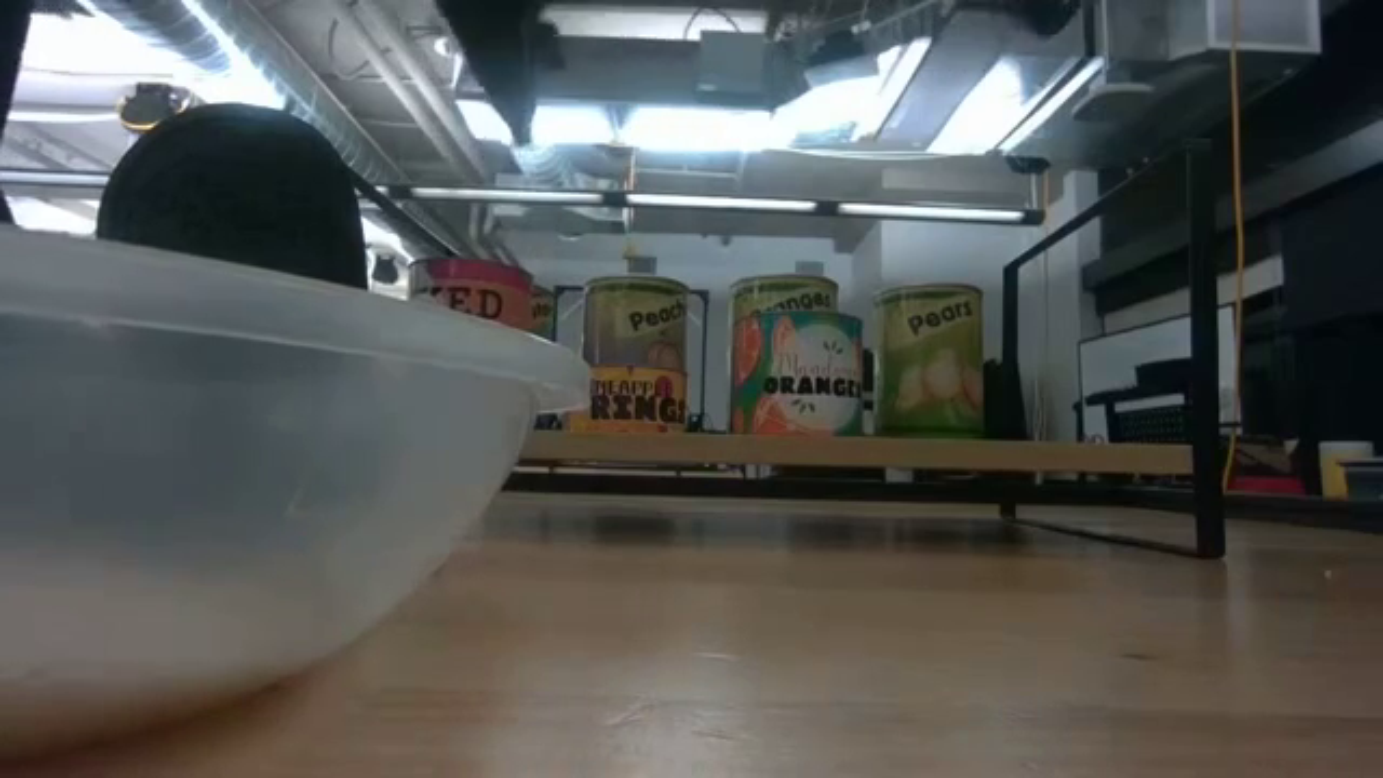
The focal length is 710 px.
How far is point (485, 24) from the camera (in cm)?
38.7
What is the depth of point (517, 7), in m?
0.38
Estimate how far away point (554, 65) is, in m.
0.49
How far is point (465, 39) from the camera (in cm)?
38.2
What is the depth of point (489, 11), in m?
0.39
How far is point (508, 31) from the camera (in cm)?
38.5
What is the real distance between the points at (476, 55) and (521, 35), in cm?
2.7
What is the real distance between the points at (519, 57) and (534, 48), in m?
0.04
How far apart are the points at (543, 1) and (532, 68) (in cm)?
4.1
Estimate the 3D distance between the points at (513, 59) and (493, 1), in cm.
2.9
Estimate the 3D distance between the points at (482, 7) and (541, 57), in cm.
5.2
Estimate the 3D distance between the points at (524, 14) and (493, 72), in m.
0.03
